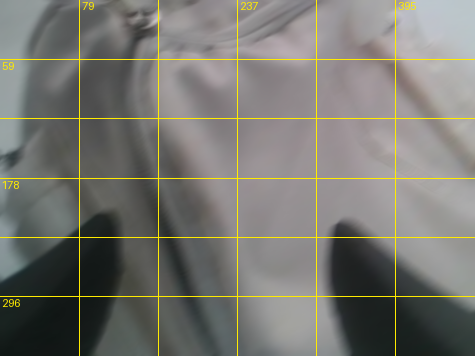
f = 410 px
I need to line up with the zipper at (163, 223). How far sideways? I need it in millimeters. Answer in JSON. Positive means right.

{"right_mm": -26}

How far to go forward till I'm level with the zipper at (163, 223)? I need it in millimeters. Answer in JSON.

{"answer_mm": 47}

